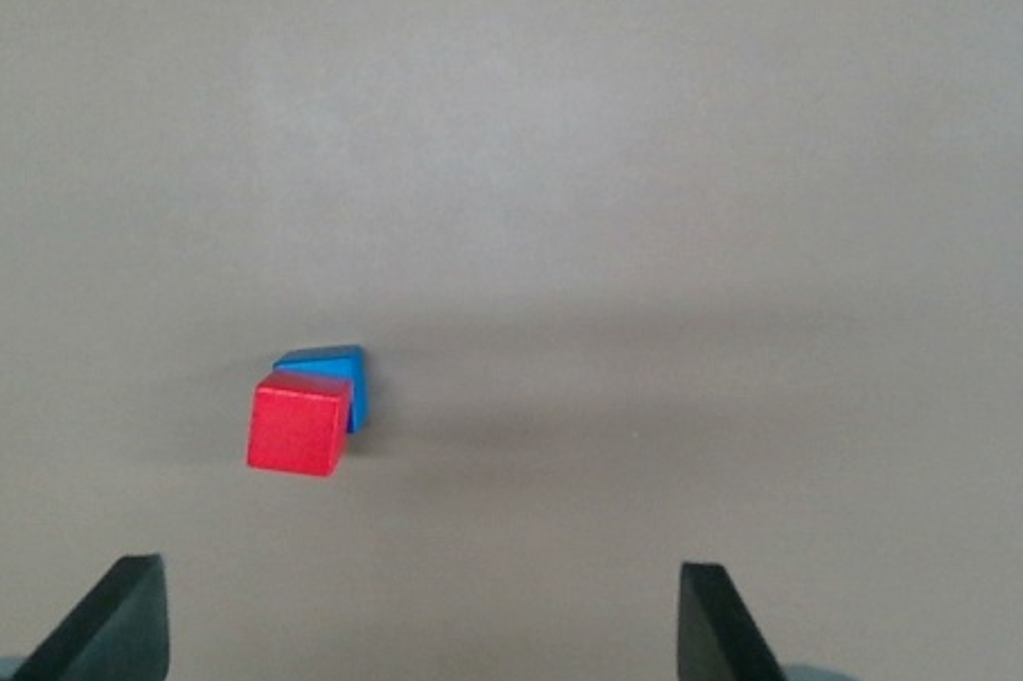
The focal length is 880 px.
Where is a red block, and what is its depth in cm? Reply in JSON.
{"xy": [298, 411], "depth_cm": 49.2}
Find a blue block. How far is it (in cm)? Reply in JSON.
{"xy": [339, 361], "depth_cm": 54.7}
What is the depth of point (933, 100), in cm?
58.2
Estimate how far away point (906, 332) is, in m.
0.594
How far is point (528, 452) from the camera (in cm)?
59.8
